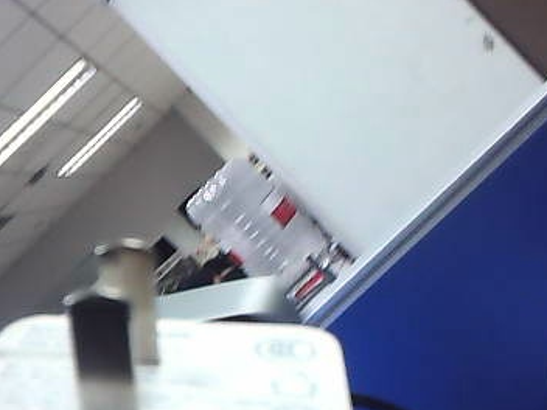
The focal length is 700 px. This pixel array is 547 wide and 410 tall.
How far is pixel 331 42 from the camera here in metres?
2.30

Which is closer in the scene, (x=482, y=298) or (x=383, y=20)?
(x=482, y=298)

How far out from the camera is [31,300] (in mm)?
5827

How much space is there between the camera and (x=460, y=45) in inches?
89.36

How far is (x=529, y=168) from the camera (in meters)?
0.67

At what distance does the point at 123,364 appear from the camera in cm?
7.4

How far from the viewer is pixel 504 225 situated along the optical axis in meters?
0.67

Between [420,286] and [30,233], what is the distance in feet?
18.33

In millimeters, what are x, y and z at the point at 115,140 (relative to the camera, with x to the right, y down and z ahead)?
(-1290, -528, 5718)

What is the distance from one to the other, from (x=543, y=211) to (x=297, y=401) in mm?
642

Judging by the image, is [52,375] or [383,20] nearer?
[52,375]

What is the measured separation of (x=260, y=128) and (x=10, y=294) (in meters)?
4.21

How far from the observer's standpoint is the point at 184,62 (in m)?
2.34

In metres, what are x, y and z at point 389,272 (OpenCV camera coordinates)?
(0.105, 0.061, 0.648)

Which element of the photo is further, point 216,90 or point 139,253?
point 216,90

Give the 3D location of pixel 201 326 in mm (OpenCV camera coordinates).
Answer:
(-10, 16, 93)

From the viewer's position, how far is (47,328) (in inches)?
3.55

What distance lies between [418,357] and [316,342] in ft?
1.92

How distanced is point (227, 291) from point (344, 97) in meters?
2.19

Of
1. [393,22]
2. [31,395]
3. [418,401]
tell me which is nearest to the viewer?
[31,395]

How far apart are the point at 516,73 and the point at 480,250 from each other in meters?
1.74

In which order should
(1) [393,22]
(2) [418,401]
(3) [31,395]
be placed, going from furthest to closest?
(1) [393,22] → (2) [418,401] → (3) [31,395]

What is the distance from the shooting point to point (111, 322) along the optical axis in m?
0.07
